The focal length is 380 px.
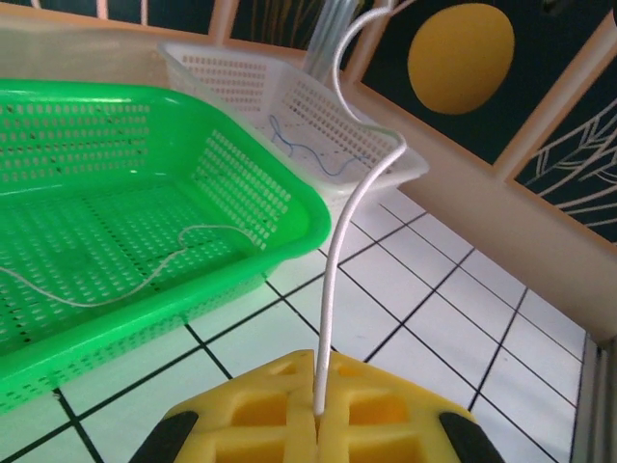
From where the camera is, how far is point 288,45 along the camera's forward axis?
73.5 centimetres

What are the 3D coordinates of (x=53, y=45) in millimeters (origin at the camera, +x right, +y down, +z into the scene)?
(-303, -225, 451)

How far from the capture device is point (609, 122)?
55.0 centimetres

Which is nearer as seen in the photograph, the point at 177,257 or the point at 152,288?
the point at 152,288

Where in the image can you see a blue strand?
(314, 154)

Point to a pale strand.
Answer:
(184, 248)

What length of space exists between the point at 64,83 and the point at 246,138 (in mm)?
171

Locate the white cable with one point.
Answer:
[325,290]

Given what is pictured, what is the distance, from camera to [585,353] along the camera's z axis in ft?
1.728

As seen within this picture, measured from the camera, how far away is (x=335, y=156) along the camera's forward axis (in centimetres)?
64.3

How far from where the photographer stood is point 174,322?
285 millimetres

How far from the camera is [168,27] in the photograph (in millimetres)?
540

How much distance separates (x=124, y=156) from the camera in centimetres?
41.3

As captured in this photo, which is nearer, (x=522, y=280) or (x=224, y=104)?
(x=224, y=104)

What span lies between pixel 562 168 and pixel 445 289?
29.4 cm

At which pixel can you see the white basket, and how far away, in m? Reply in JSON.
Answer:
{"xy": [318, 116], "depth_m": 0.651}

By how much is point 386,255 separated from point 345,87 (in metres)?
0.433

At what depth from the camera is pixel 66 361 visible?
0.578 ft

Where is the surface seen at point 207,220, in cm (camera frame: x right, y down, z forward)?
(-11.0, -1.5, 42.5)

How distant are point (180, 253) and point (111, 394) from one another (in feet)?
0.481

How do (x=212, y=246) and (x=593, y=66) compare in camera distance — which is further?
(x=593, y=66)
